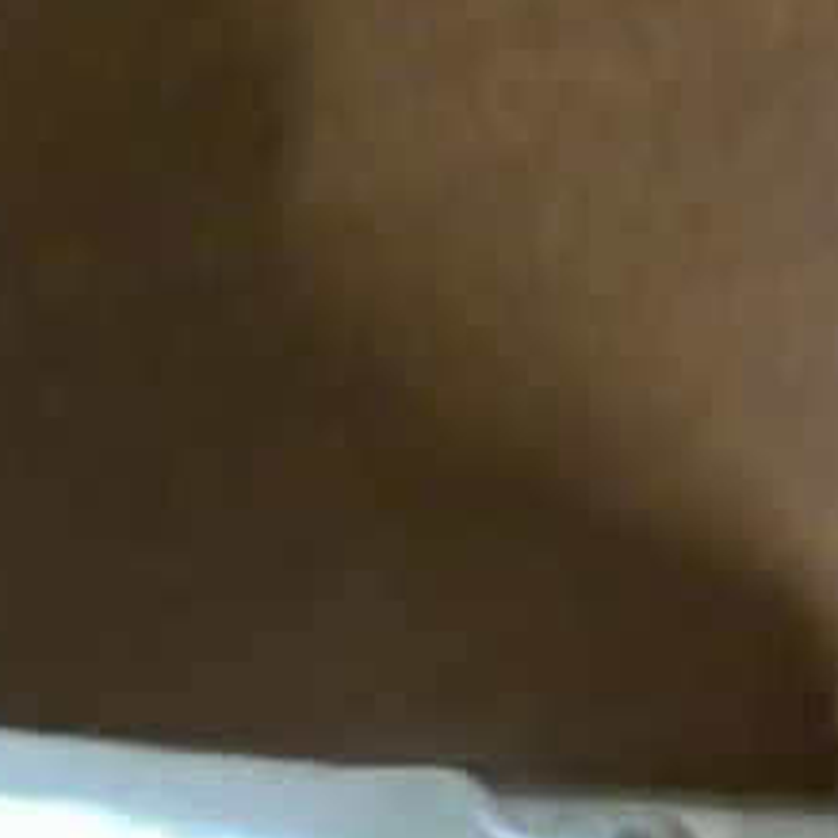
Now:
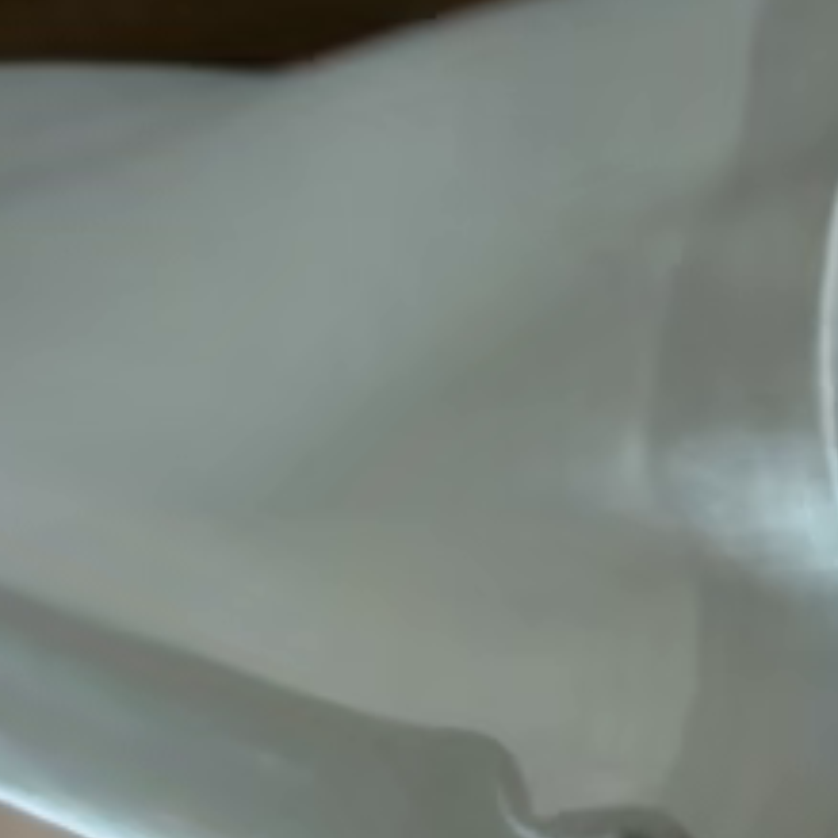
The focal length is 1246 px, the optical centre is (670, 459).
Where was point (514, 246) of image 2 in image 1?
out of view
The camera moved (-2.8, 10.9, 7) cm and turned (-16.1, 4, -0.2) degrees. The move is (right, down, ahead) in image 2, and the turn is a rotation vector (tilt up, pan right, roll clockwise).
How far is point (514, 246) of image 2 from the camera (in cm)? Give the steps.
Match in image 1: out of view, so can't triangulate
Depth ≈ 20.1 cm
